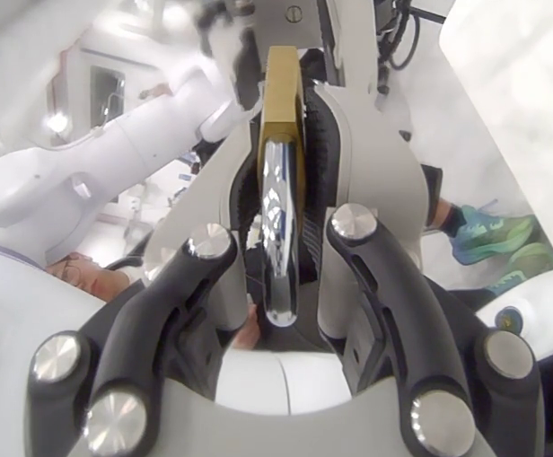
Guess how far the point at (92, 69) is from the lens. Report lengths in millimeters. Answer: Around 5007 mm.
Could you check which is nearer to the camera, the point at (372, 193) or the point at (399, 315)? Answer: The point at (399, 315).
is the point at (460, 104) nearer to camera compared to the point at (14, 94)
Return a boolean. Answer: True
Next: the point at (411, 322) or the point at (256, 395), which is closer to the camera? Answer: The point at (411, 322).
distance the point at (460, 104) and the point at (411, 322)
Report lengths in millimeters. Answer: Around 2135 mm.
